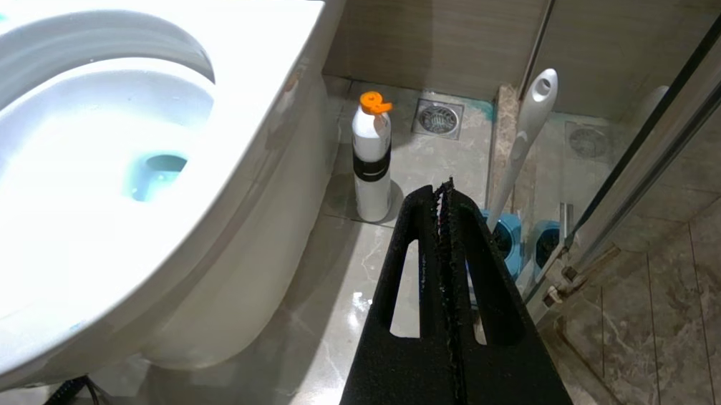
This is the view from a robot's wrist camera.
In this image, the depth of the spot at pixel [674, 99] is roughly 27.0 cm.
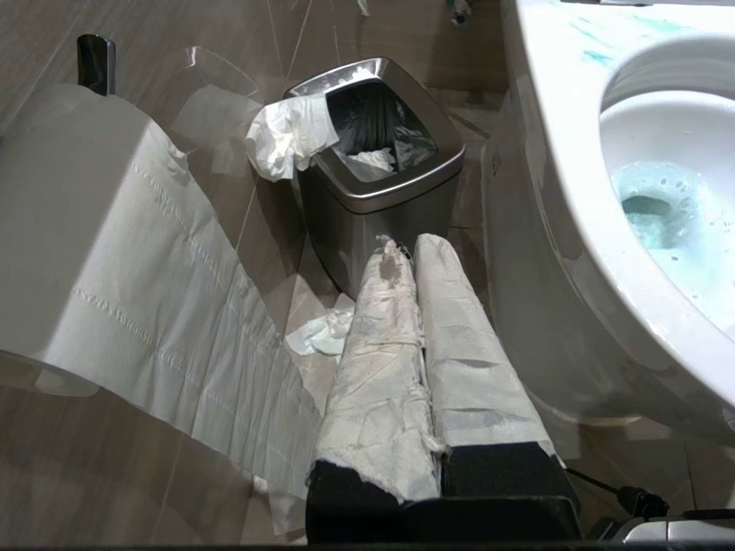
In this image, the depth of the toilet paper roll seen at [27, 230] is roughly 16.1 cm.
